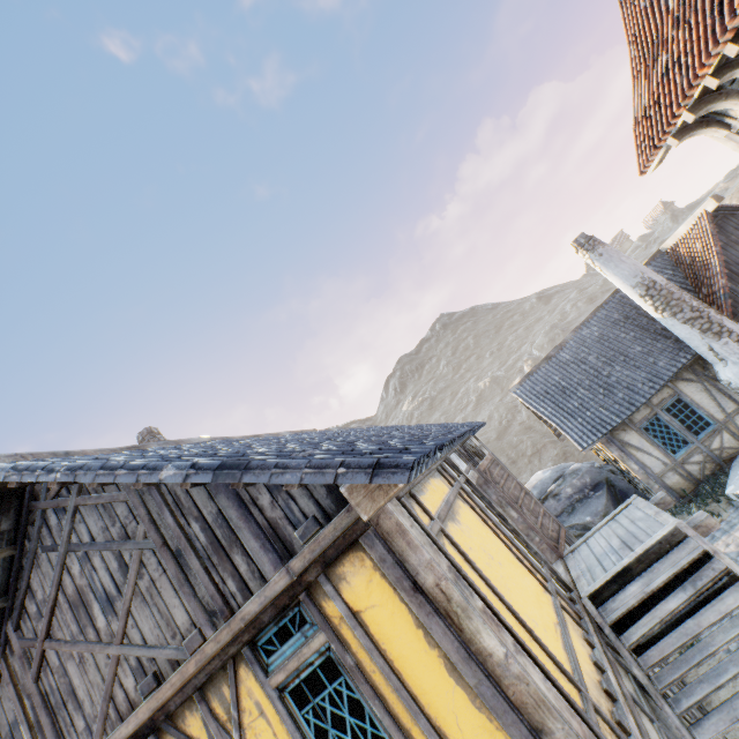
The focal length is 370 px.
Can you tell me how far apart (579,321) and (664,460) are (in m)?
58.7

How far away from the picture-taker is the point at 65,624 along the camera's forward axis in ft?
12.6

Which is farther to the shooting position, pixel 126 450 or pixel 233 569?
pixel 126 450

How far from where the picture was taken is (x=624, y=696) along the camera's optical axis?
369cm

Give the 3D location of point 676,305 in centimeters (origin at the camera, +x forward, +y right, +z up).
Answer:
(1105, 917, 192)

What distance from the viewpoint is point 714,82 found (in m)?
4.47

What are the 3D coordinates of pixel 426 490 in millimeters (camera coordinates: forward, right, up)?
(4336, 671, -1416)

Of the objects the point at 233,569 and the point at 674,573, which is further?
the point at 674,573

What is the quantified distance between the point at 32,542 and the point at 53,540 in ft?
0.93

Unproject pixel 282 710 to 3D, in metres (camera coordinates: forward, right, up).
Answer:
(3.21, -0.76, -2.97)

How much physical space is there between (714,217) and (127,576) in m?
16.5

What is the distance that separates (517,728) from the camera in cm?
263

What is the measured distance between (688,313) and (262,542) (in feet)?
43.6

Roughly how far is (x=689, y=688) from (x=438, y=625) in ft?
12.1

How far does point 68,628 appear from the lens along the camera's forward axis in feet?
12.6

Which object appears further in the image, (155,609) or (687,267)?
(687,267)

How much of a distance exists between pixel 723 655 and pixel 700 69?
9451mm

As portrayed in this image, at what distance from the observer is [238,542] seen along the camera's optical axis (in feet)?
10.8

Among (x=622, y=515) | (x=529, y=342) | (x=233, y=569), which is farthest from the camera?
(x=529, y=342)

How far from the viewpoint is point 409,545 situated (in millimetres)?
3084

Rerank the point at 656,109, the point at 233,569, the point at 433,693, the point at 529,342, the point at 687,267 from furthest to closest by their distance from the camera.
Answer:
1. the point at 529,342
2. the point at 687,267
3. the point at 656,109
4. the point at 233,569
5. the point at 433,693

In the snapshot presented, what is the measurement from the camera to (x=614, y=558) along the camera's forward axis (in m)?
5.70

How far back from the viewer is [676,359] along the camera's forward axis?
38.4 feet
